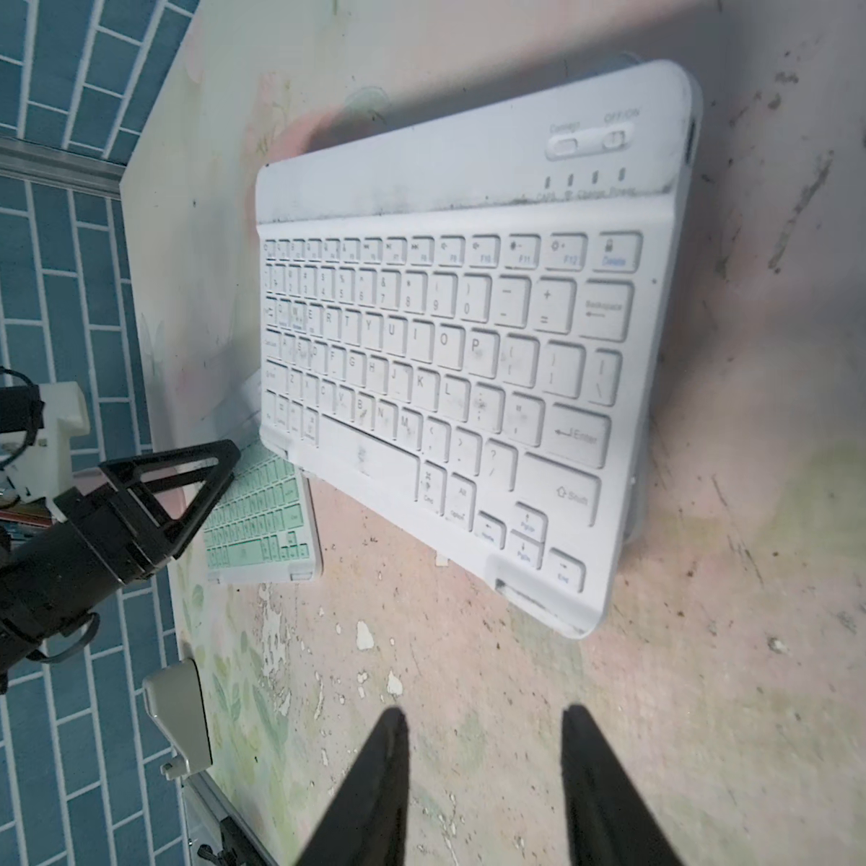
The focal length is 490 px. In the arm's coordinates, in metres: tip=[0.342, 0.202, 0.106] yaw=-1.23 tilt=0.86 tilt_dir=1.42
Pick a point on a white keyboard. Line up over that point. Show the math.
White keyboard: at (462, 322)
Going straight down, the gripper lands at: (679, 593)
Gap right in the image ≈ -0.068 m
Gap up in the image ≈ 0.084 m
Image right, in the arm's axes = (cos(yaw), sin(yaw)) = (cos(-1.23), sin(-1.23)) = (0.334, -0.942)
Image up, in the arm's axes = (-sin(yaw), cos(yaw)) = (0.942, 0.334)
Move = gap right × image right + gap up × image up = -0.068 × (0.334, -0.942) + 0.084 × (0.942, 0.334) = (0.056, 0.092) m
Goal = tip + move = (0.342, 0.202) + (0.056, 0.092) = (0.398, 0.294) m
Distance to move = √(0.056² + 0.092²) = 0.108 m
Lined up to begin with (within 0.02 m)? 0.108 ≥ 0.02, so no
